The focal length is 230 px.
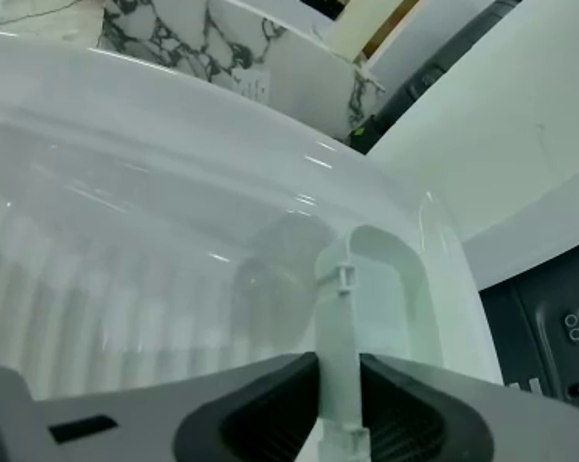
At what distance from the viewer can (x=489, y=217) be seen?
149 mm

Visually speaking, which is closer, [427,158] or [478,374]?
[478,374]

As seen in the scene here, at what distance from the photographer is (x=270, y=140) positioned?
149mm

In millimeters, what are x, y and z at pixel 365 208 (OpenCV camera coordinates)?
(54, -17, 160)

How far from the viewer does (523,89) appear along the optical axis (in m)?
0.126

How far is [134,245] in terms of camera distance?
0.119 metres

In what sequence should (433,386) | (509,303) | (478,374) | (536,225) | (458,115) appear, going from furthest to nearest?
(509,303) > (458,115) > (536,225) > (478,374) > (433,386)

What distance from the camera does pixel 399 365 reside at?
82 millimetres

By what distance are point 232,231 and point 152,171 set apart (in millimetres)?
53

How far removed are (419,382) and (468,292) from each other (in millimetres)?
122

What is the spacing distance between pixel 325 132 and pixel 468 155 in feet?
0.952

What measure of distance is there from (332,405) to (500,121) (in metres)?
0.257

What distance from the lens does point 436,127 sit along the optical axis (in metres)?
0.221

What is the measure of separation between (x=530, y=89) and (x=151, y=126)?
0.290 metres

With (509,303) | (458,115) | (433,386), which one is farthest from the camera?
(509,303)

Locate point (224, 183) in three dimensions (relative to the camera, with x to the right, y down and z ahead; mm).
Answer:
(-36, -26, 130)

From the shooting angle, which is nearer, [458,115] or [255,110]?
[255,110]

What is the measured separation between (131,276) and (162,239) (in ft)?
0.083

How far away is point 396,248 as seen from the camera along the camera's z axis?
134 millimetres

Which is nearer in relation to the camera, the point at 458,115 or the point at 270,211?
the point at 270,211

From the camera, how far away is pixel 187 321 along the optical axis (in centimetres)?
11.9

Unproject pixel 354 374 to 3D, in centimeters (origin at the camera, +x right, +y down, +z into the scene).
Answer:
(2.7, 6.4, 9.0)

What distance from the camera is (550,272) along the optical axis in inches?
9.46
